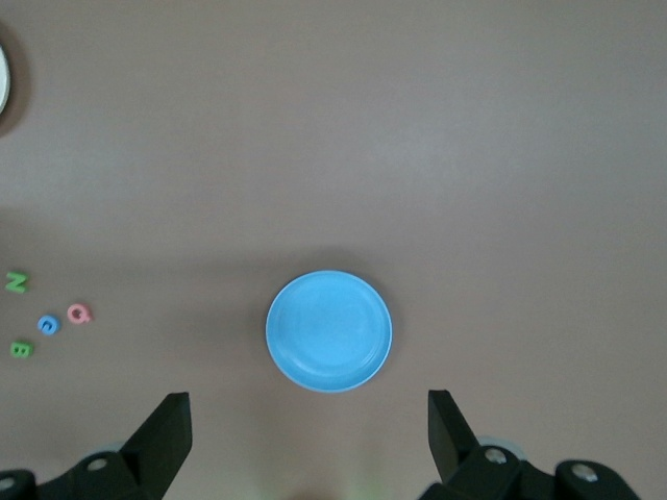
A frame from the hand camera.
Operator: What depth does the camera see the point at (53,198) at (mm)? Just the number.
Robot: 648
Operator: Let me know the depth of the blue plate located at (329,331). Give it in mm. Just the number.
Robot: 655
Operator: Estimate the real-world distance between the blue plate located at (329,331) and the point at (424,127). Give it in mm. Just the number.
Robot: 352
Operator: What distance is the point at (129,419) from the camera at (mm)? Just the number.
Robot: 694
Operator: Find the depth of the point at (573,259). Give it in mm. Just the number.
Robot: 625
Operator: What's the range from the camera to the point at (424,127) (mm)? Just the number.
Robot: 608
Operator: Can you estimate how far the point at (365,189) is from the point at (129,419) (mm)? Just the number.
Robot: 564
